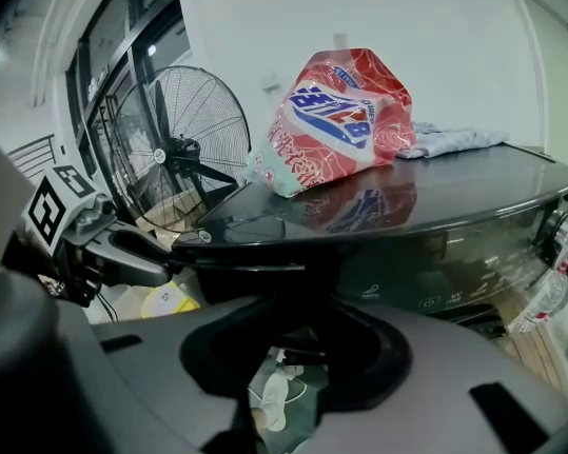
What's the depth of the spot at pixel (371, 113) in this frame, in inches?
That's 6.3 in.
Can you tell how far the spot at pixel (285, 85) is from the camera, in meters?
Approximately 0.617 m.
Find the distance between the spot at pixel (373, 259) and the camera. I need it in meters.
Looks like 0.097 m.
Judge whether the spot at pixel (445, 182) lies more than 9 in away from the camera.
no
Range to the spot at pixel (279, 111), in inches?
The spot at pixel (279, 111) sits about 7.6 in away.
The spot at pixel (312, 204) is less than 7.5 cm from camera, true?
no
